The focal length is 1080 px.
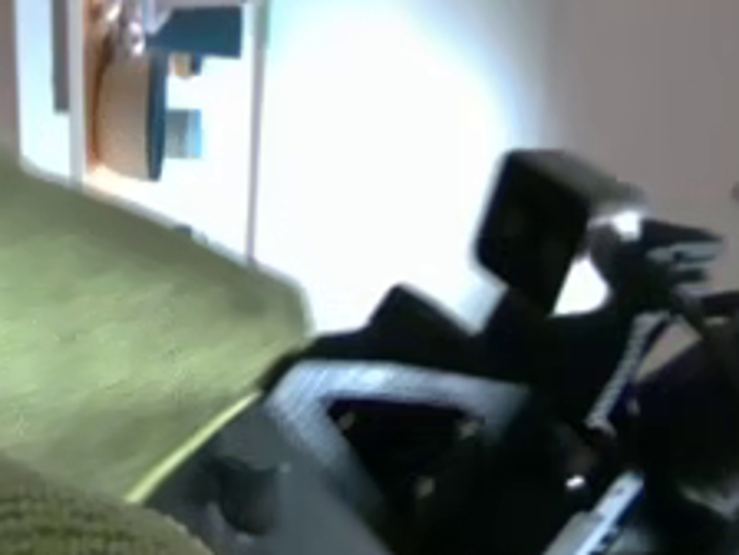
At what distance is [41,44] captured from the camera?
3.819 ft

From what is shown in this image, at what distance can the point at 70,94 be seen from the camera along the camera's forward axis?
1235mm

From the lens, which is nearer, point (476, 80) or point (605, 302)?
point (605, 302)

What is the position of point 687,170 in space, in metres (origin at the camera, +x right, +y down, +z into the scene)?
(0.905, -0.315, 3.287)

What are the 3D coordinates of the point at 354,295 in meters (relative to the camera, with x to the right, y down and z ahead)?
(-0.060, 0.054, 3.341)

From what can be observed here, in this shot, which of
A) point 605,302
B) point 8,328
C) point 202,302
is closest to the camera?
point 8,328

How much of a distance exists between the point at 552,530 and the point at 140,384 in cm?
13.5

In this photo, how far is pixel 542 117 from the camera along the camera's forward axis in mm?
3211

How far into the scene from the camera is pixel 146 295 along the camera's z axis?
0.250 m

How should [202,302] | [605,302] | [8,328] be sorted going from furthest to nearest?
[605,302] > [202,302] > [8,328]

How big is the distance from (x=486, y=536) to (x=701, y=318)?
0.096 meters

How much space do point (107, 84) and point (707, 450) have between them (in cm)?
115.9

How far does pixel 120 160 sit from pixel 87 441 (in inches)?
46.82

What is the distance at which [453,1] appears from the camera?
3080mm

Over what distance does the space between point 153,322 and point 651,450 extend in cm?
19.9

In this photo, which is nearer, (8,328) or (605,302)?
(8,328)

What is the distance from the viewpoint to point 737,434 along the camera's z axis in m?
0.369

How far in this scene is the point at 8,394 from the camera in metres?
0.236

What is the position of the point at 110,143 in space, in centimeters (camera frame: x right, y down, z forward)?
(-34.7, -17.8, 138.9)

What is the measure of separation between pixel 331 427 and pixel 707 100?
122.54 inches

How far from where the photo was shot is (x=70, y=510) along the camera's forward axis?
0.303 ft

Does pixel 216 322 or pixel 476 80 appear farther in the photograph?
pixel 476 80

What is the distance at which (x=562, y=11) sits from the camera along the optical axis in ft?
10.218
